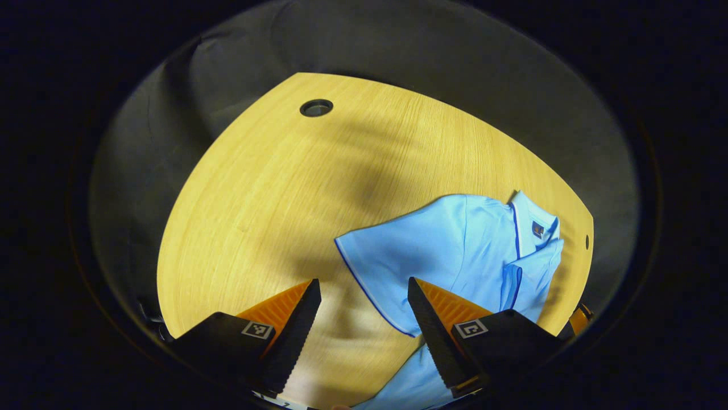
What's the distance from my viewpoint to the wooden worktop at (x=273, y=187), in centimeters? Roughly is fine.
21 centimeters
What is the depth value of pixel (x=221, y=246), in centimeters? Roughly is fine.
18 centimeters
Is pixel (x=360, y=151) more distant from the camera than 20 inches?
no
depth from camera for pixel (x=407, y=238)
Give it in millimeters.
199 millimeters
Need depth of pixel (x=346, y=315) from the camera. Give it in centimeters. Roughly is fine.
17 centimeters
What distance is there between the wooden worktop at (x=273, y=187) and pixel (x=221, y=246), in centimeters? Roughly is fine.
12 centimeters
